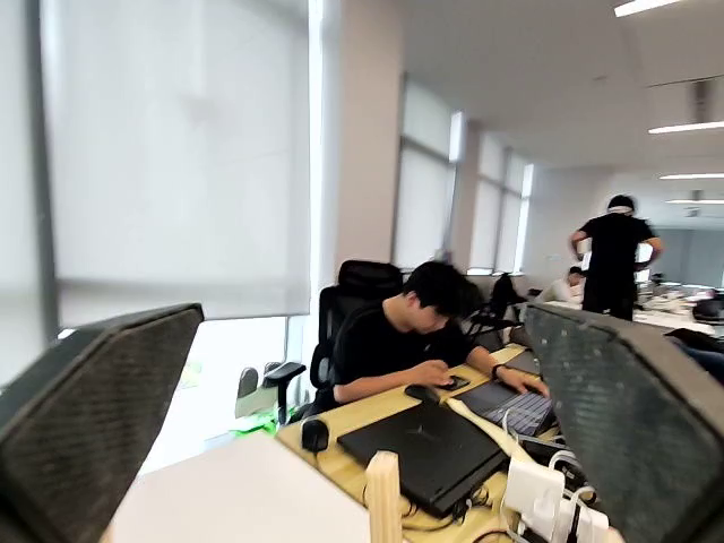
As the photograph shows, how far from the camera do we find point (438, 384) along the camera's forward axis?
1.121m

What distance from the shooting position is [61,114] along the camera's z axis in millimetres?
1170

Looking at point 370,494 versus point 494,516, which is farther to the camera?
point 494,516

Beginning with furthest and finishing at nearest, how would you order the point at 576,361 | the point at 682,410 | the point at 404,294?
the point at 404,294, the point at 576,361, the point at 682,410

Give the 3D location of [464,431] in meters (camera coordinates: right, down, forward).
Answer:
(0.246, 0.333, 0.820)

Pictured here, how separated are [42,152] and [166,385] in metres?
1.545

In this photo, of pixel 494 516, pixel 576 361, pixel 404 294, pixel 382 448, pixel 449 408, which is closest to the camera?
pixel 576 361

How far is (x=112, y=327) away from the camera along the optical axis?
6.4 centimetres

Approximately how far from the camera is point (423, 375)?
1.117 m

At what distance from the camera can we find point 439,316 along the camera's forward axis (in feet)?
3.711

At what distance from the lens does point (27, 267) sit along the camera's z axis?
44.73 inches

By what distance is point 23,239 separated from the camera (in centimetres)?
111.8

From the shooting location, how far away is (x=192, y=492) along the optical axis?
1.853 feet

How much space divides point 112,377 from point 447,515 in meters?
0.657

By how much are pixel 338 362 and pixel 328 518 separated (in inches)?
26.32

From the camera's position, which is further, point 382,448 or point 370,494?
point 382,448

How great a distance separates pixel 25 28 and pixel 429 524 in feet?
5.810

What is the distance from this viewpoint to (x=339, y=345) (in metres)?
1.207

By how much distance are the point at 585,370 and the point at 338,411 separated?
35.36 inches

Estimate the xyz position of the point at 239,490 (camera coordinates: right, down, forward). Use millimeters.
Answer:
(-206, 335, 581)

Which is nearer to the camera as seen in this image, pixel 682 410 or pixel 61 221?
pixel 682 410

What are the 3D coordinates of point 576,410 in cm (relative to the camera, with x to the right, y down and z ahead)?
(4.5, 2.5, 7.2)

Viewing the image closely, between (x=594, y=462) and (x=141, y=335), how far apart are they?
0.092 meters
